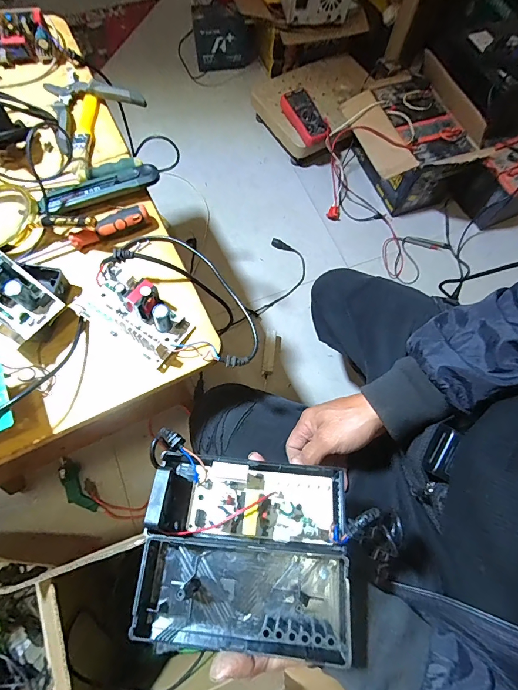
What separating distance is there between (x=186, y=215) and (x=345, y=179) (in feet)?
1.71

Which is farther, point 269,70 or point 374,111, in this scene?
point 269,70

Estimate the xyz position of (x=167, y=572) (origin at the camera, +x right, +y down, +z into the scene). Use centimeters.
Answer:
(-8.5, 21.1, 32.6)

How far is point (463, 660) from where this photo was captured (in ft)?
0.94

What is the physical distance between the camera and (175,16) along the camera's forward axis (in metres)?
1.40

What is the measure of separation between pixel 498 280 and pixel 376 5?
3.111ft

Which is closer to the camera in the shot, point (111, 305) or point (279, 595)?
point (279, 595)

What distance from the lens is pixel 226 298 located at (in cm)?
98.8

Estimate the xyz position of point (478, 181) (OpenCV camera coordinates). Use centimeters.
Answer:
(64.2, -48.0, 102.7)

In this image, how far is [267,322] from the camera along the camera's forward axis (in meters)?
1.00

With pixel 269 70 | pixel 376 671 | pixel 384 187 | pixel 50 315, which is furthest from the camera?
pixel 269 70

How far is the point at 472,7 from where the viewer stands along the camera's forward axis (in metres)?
1.00

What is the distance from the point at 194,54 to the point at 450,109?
2.880 ft

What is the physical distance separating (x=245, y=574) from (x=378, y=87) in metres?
1.25

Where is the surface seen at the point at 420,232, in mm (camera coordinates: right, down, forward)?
(514, -359, 1116)

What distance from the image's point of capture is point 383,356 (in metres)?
0.55

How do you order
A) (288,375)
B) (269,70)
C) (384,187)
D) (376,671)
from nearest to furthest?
1. (376,671)
2. (288,375)
3. (384,187)
4. (269,70)

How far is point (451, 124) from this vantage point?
98.5 cm

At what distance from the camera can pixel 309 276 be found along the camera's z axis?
104.9 cm

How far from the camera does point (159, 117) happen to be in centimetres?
113.3

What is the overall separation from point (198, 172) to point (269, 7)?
1.773 feet

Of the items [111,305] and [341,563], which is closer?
[341,563]

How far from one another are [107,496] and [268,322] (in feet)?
1.97
